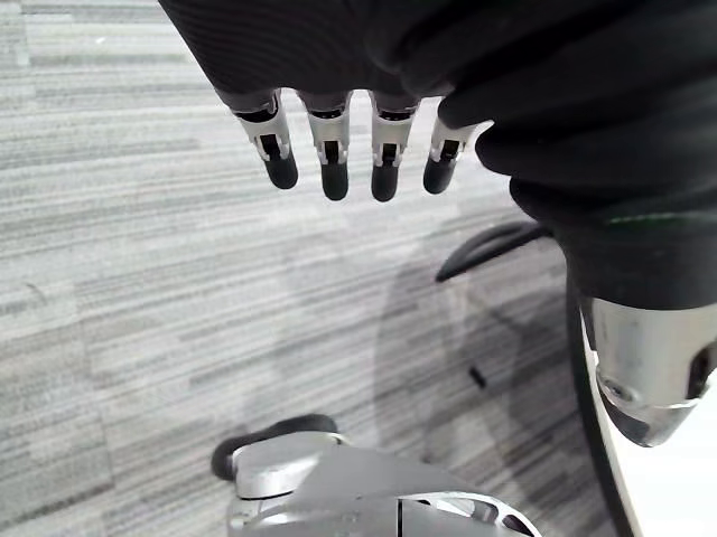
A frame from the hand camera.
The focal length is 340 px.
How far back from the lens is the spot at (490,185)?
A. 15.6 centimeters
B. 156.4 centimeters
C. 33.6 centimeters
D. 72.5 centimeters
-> D. 72.5 centimeters
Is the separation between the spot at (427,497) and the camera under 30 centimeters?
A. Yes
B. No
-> A. Yes
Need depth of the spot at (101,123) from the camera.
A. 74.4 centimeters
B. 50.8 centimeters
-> B. 50.8 centimeters
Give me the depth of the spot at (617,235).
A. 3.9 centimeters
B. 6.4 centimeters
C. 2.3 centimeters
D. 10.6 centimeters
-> B. 6.4 centimeters
